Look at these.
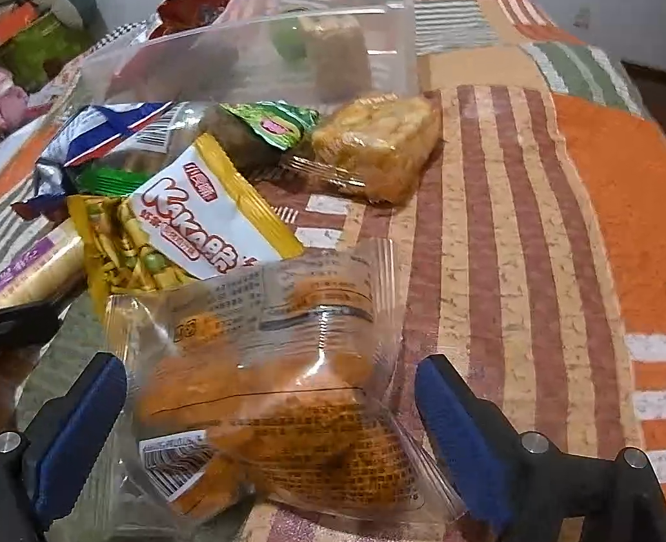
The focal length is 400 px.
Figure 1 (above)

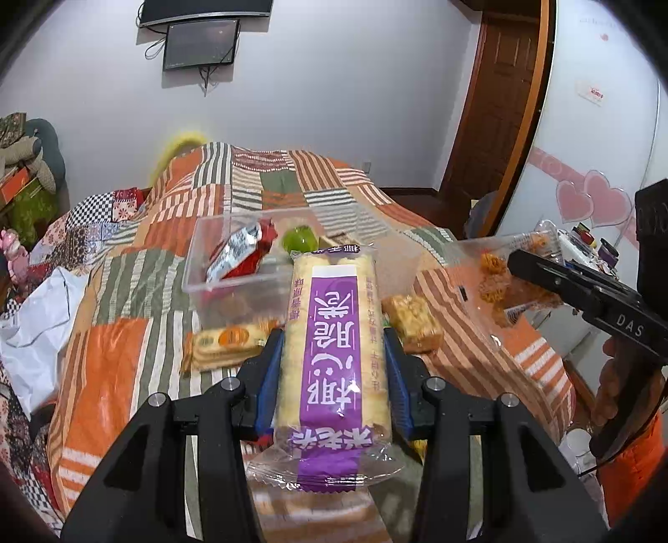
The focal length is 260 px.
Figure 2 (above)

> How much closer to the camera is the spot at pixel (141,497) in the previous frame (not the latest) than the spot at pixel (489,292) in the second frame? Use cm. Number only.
5.1
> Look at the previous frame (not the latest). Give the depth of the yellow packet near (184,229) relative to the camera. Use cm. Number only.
14.0
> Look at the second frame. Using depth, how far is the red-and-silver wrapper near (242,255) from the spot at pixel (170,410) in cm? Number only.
20.0
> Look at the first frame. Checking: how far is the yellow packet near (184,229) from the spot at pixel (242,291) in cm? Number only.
4.6
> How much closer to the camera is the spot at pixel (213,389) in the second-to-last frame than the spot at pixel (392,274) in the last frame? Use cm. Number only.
19.6
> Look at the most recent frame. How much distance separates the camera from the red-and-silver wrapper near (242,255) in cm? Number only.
24.8
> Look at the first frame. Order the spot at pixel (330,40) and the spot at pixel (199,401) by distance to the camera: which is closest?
spot at pixel (199,401)
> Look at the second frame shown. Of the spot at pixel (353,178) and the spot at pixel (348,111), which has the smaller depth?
spot at pixel (353,178)
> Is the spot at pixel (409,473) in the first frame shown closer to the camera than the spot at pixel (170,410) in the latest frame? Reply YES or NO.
NO
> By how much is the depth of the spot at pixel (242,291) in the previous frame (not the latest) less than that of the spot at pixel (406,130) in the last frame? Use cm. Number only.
168.1
